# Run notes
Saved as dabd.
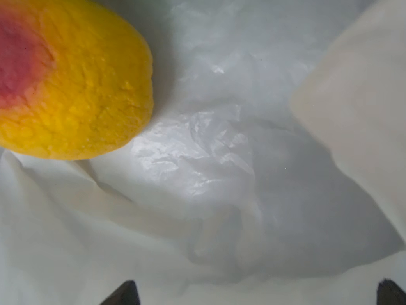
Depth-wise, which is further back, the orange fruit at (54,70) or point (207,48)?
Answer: Point (207,48) sits farther back.
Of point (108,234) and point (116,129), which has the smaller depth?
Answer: It's point (116,129).
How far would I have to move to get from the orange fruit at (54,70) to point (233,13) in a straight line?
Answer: It's about 7.8 centimeters.
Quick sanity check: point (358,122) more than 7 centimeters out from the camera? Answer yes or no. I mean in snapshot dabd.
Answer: yes
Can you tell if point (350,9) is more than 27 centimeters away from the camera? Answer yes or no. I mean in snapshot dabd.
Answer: no
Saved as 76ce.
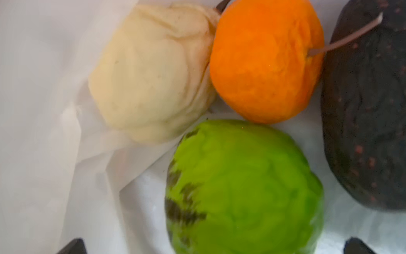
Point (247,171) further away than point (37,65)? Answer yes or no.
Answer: no
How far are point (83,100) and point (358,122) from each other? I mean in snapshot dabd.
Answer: Roughly 11.6 centimeters.
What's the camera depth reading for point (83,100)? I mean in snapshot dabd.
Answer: About 10.0 centimeters from the camera.
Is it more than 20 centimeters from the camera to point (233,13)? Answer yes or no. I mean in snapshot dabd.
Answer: no
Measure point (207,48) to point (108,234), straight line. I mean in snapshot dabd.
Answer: I'd say 11.4 centimeters.
